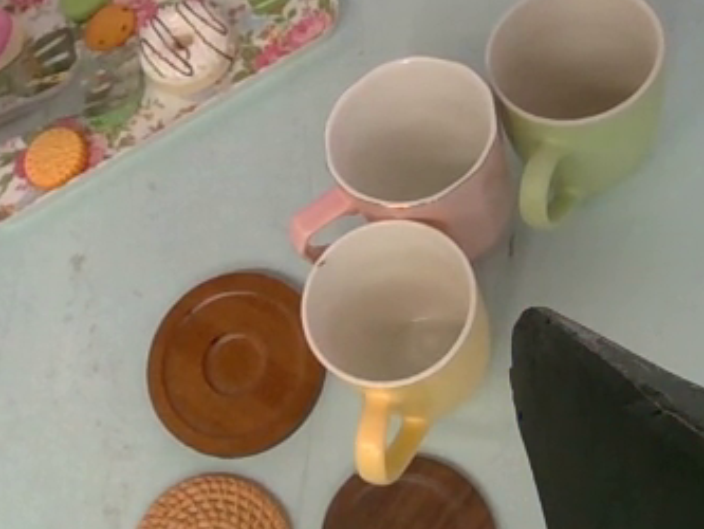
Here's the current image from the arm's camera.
Need the closer of point <628, 384> and point <343, 320> to the camera. Answer in a sentence.
Depth-wise, of point <628, 384> and point <343, 320>, the nearer is point <628, 384>.
distance camera point <696, 81>
In m, please. Answer in a sentence.
From the lens, point <696, 81> is about 0.532 m away.
Which is nearest the camera out of point <326, 468> and point <595, 447>? Answer in a sentence.
Of point <326, 468> and point <595, 447>, the shallower in depth is point <595, 447>.
Let me know the depth of point <440, 100>. In m, please. Answer in a sentence.
Judging by eye, point <440, 100> is 0.461 m from the camera.
What is the distance between the camera and point <362, 130> (m)? Answer in a sentence.
The camera is separated from point <362, 130> by 0.463 m.
